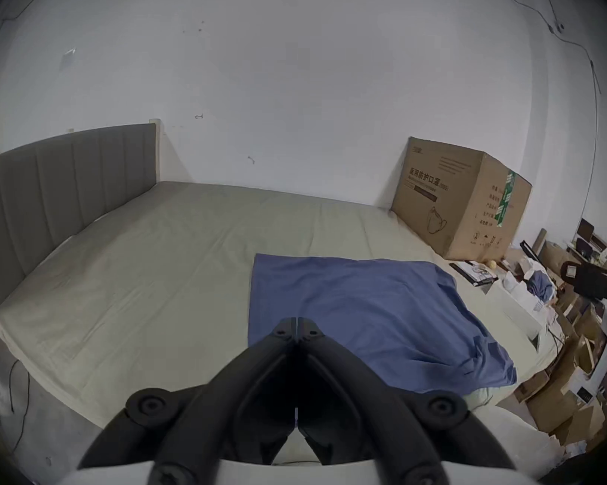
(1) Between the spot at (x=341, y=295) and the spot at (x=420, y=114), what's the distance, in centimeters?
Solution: Approx. 124.2 cm
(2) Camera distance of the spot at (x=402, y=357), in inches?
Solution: Approx. 14.0 in
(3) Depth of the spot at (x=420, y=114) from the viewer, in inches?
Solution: Approx. 40.8 in
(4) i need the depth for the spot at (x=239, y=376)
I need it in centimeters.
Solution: Approx. 6.4 cm
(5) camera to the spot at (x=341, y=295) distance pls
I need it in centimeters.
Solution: Approx. 50.7 cm
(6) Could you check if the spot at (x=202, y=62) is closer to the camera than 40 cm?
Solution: No
